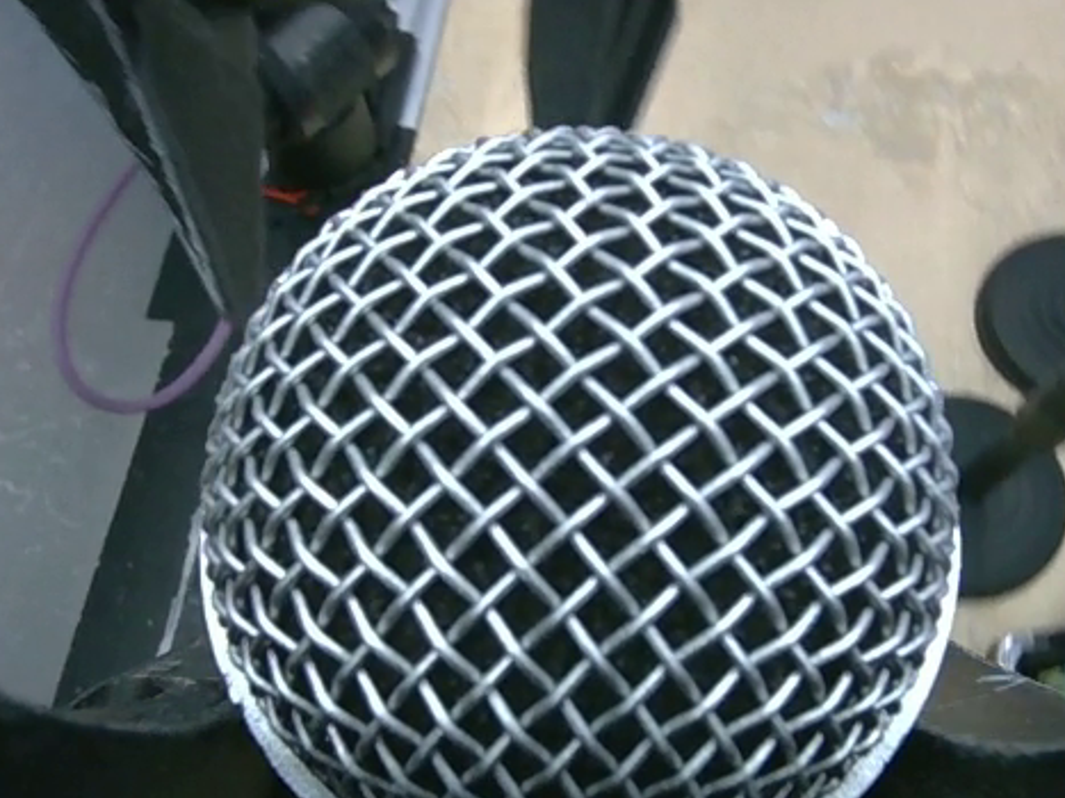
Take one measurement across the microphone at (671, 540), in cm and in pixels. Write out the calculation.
Actual size ≈ 6.0 cm
Opposite edges: (208, 454), (955, 594)
Size in pixels = √((955 − 208)² + (594 − 454)²) = 760 px
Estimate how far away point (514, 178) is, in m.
0.076
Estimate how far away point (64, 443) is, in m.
0.532
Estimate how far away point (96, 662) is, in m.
0.488
